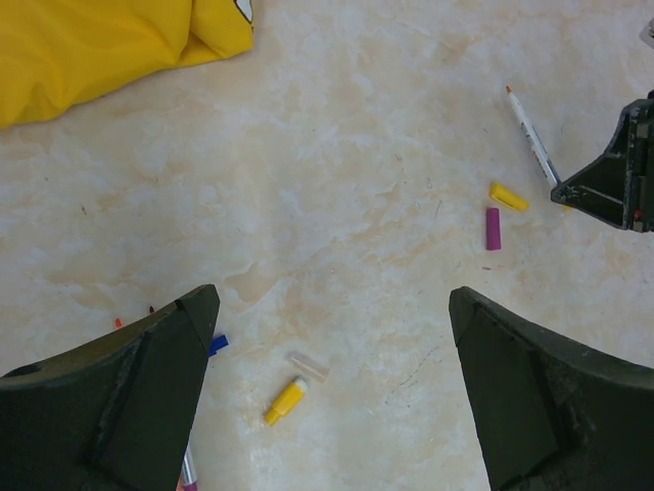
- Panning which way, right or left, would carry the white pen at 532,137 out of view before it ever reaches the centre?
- left
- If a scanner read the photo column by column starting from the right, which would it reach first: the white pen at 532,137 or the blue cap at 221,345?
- the white pen
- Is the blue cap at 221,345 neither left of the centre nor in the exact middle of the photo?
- no
